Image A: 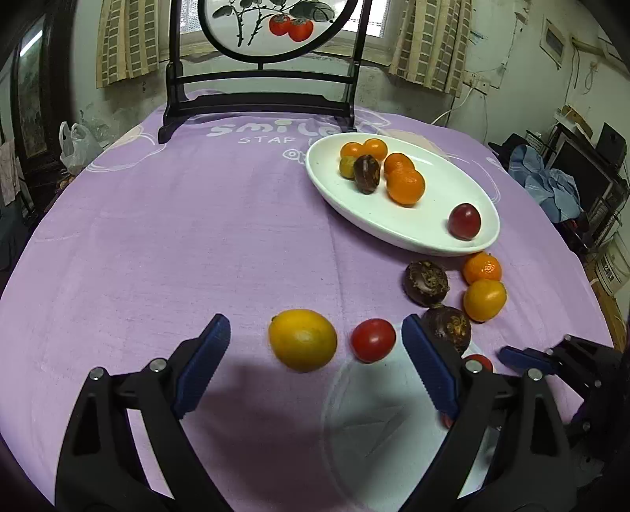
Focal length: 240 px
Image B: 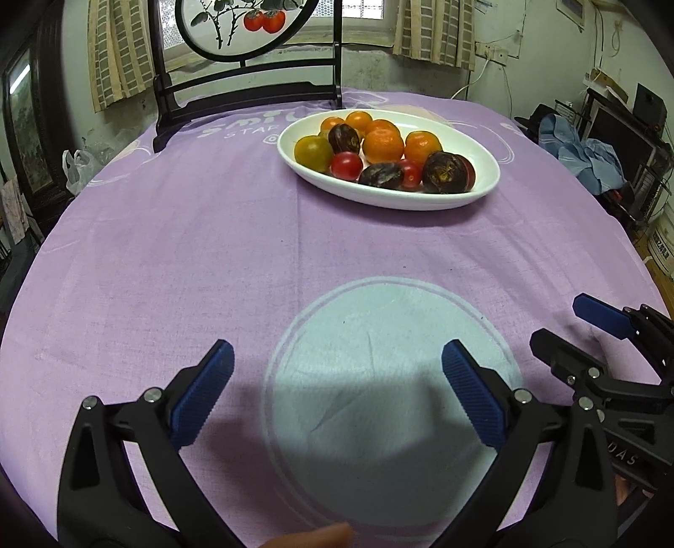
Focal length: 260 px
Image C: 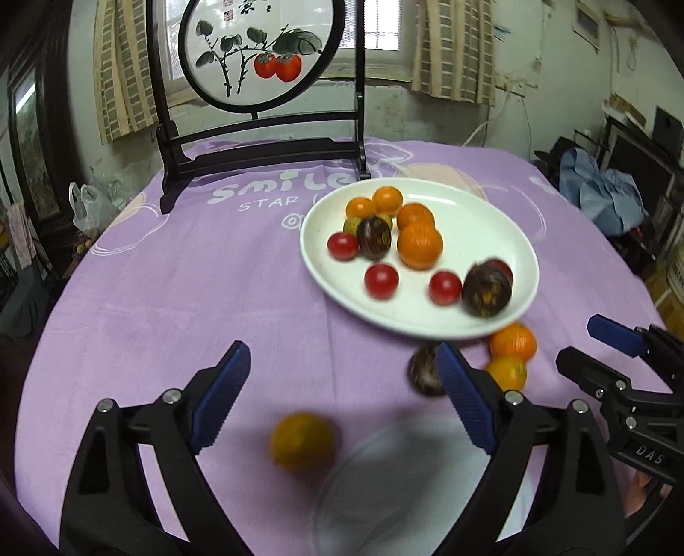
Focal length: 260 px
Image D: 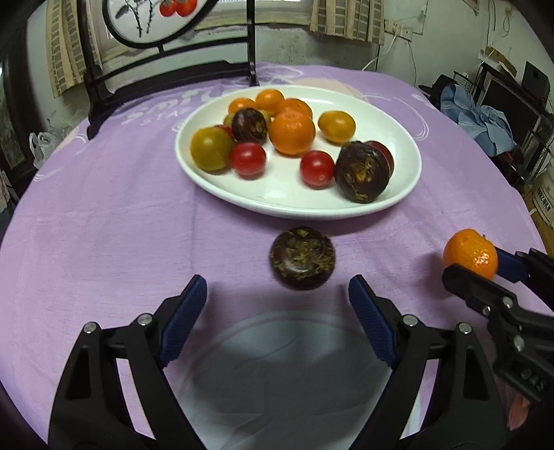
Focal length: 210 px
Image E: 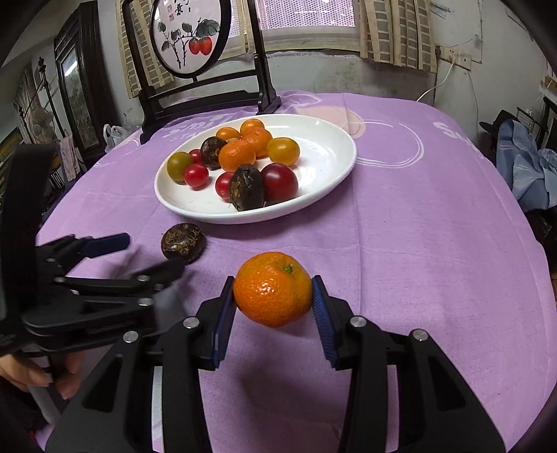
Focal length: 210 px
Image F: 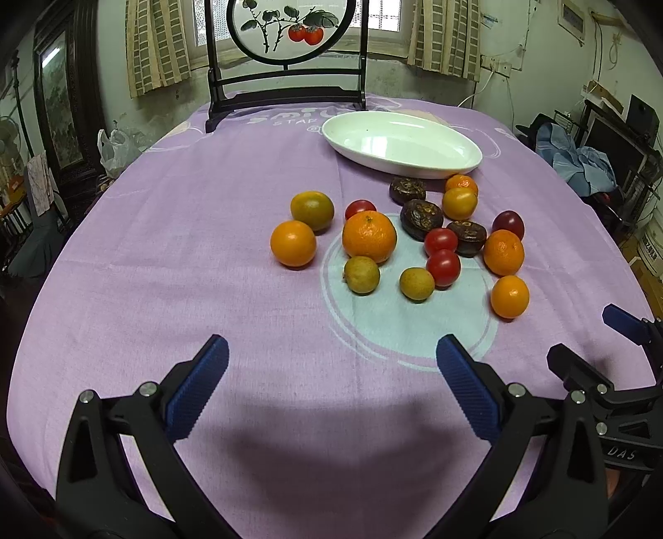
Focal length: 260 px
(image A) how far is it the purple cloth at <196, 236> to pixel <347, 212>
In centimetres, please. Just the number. 13.7
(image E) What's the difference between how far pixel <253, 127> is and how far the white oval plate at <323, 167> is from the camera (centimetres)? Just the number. 5.4
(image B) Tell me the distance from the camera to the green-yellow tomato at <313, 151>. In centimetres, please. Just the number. 22.8
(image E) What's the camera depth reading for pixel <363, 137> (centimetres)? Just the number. 29.0
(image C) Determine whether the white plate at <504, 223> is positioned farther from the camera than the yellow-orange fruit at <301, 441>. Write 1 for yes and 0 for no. 1
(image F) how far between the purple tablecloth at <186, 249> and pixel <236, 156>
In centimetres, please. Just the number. 19.4
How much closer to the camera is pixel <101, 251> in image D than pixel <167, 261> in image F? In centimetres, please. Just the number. 7.8
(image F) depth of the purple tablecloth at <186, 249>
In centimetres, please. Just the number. 22.7
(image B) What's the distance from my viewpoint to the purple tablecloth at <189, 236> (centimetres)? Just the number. 20.1
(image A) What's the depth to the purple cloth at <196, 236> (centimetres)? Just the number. 20.2
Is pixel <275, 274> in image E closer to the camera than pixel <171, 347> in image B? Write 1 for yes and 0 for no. 1
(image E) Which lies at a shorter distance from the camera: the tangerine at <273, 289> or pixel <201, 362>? pixel <201, 362>
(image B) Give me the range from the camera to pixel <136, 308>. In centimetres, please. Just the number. 15.3
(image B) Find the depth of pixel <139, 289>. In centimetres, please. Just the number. 16.4
